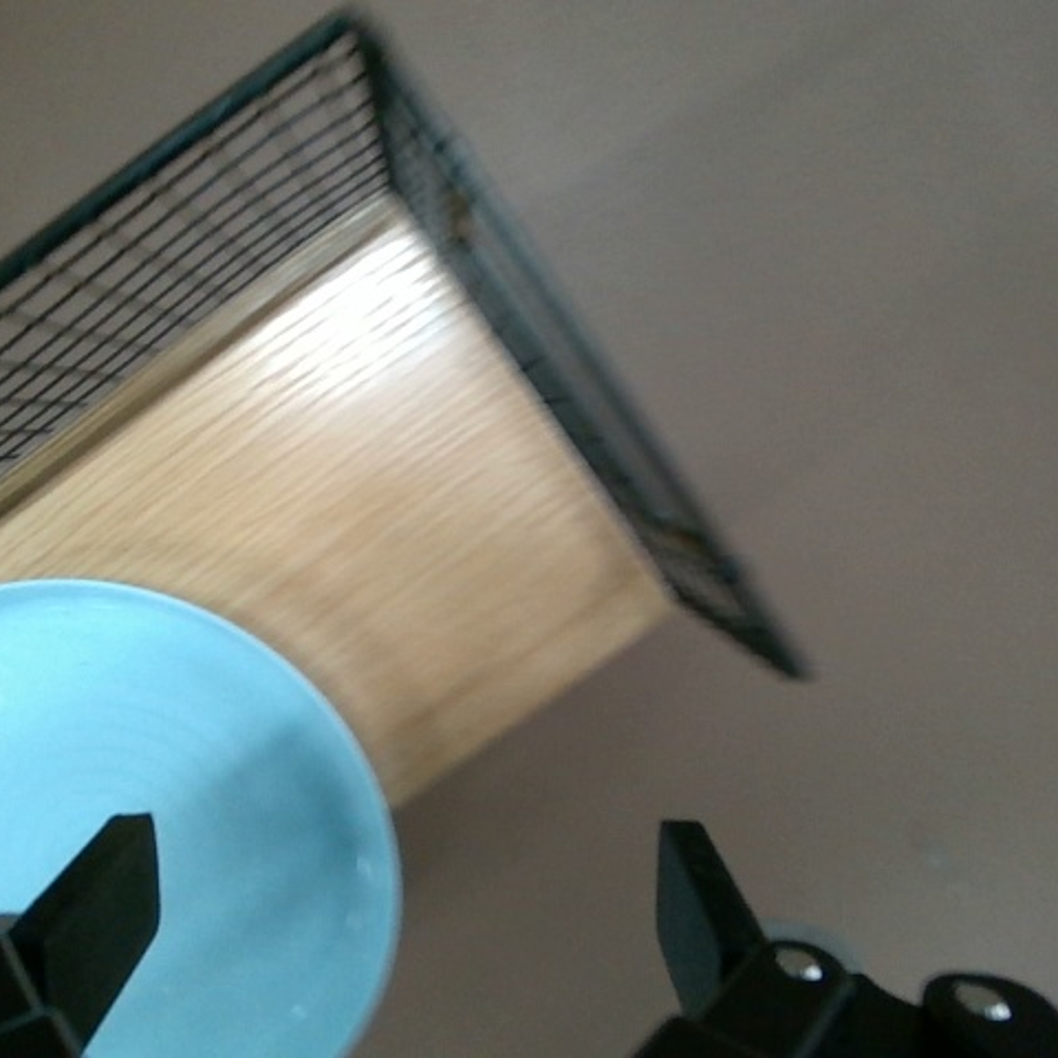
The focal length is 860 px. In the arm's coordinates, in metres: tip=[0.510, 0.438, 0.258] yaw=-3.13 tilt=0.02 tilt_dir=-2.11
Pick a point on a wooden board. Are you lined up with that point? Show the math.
Wooden board: pixel (338, 472)
Where the gripper would land: (430, 703)
Gap right in the image ≈ -0.025 m
Gap up in the image ≈ 0.069 m
Image right, in the arm's axes = (cos(yaw), sin(yaw)) = (cos(-3.13), sin(-3.13)) = (-1.000, -0.012)
Image up, in the arm's axes = (-sin(yaw), cos(yaw)) = (0.012, -1.000)
Move = gap right × image right + gap up × image up = -0.025 × (-1.000, -0.012) + 0.069 × (0.012, -1.000) = (0.026, -0.069) m
Goal = tip + move = (0.510, 0.438) + (0.026, -0.069) = (0.536, 0.369) m
Distance to move = √(0.026² + (-0.069)²) = 0.074 m
Lined up (within 0.02 m)? 0.074 ≥ 0.02, so no
